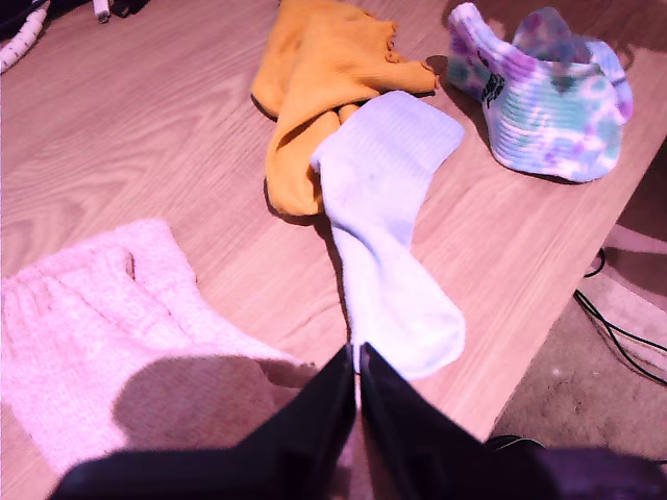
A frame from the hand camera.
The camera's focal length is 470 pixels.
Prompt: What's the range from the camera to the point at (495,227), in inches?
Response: 12.7

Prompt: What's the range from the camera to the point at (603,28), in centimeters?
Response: 44.6

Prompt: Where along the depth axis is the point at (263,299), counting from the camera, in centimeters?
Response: 28.1

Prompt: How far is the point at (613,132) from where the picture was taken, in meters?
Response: 0.332

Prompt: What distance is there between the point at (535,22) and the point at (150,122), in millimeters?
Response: 297

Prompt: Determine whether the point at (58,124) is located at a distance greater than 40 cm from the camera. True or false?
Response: false

